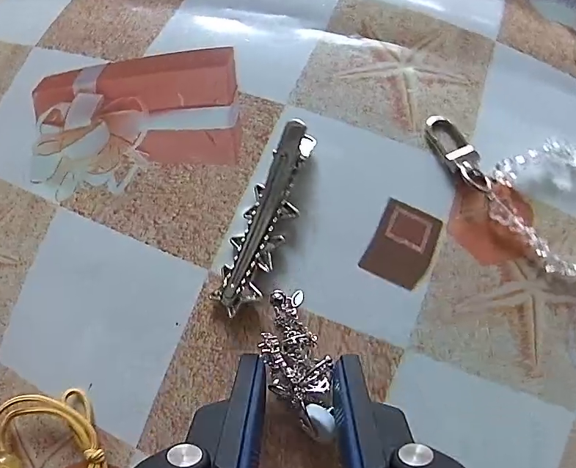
> From the camera, how far is the pale blue bead located at column 321, row 422?
A) 4.7 inches
B) 1.1 inches
C) 2.2 inches
D) 9.7 inches
A
> What is the distance between the camera and the clasp located at column 572, row 211?
A) 3.7 inches
B) 5.4 inches
B
> How far back from the lens is the silver star barrette located at column 264, row 225?
A) 2.0 inches
B) 1.2 inches
C) 3.3 inches
D) 5.4 inches
D
> distance from camera to the point at column 178, row 159?
A) 3.7 inches
B) 10.1 inches
C) 6.1 inches
C
